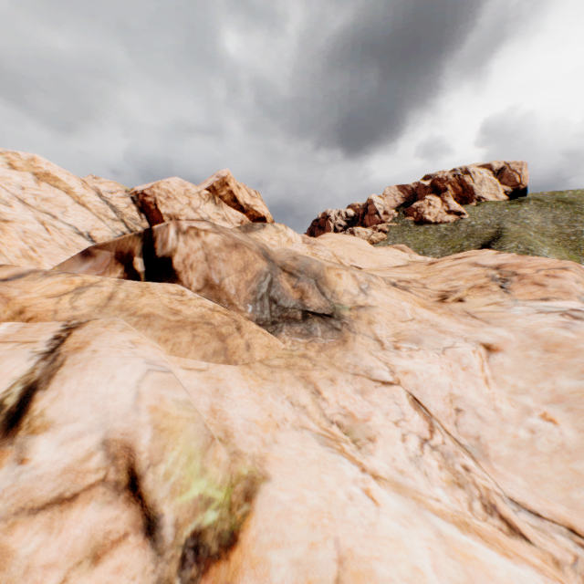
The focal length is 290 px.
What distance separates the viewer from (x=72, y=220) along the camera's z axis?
52.1 ft

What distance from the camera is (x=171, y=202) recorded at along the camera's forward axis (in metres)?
20.9

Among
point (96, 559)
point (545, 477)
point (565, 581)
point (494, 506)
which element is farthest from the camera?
point (545, 477)

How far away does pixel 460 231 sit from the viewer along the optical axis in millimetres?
69125

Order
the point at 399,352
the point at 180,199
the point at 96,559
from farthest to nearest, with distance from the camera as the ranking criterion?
the point at 180,199 → the point at 399,352 → the point at 96,559

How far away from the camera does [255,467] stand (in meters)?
4.62

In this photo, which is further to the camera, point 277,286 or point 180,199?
point 180,199

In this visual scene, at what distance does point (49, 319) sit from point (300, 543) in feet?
22.6

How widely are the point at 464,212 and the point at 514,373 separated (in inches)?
3113

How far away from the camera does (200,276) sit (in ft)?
31.4

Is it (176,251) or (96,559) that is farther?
(176,251)

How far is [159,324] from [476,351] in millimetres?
9074

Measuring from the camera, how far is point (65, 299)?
7141 mm

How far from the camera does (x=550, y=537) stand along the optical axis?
15.3ft

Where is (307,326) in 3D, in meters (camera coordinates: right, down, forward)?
(0.52, 1.11, 9.50)

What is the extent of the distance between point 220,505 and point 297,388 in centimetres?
332

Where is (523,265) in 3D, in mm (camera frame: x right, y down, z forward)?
(10775, -1211, 13602)

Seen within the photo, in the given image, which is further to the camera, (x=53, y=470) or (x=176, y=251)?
(x=176, y=251)

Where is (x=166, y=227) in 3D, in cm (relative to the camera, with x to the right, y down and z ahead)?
(-389, -199, 905)

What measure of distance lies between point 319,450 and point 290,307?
549 cm

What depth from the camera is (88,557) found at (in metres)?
3.17

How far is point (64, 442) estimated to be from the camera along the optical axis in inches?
145

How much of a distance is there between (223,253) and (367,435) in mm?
6933
